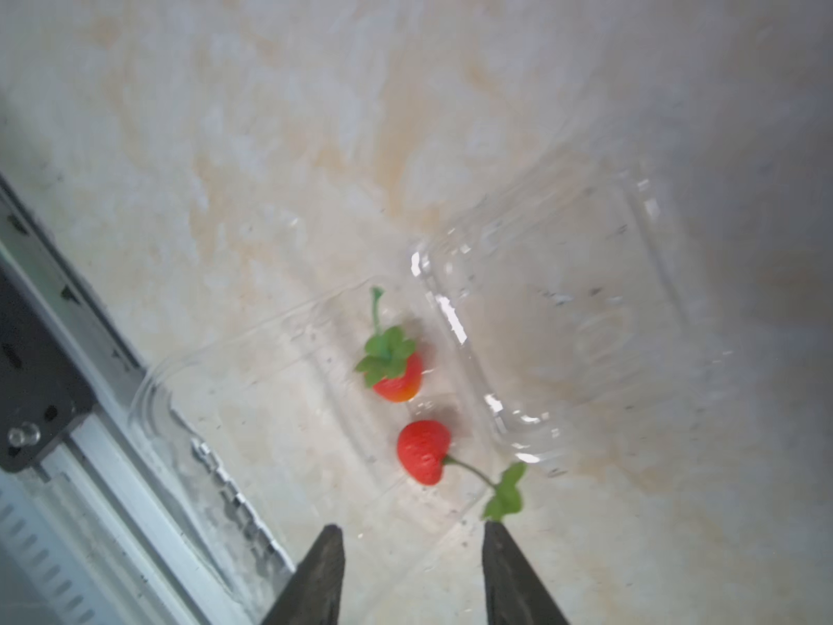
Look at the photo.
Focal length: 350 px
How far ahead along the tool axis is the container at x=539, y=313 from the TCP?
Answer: 78 mm
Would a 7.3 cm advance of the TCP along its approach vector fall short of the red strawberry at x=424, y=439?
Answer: no
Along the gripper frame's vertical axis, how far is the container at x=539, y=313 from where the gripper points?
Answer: 23 mm up
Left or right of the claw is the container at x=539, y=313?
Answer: right
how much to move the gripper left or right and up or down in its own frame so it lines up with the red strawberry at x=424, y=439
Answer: 2 mm to the right, then 25 mm down
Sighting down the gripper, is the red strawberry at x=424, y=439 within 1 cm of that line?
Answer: no
